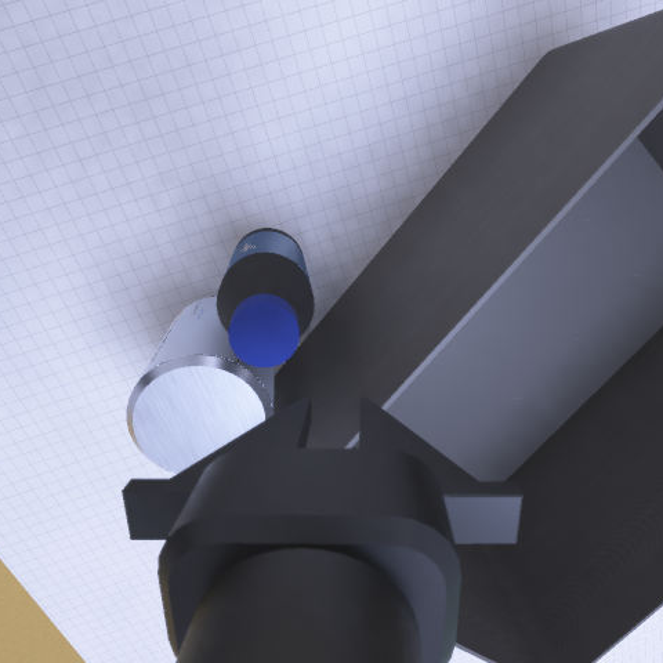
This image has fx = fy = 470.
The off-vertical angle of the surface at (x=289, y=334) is 90 degrees.
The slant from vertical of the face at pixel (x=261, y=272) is 23 degrees.
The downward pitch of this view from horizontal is 68 degrees.
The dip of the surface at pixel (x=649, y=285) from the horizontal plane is 0 degrees.
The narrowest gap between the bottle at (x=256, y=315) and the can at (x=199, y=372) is 0.7 centimetres.
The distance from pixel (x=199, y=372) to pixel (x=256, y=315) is 5.7 centimetres.
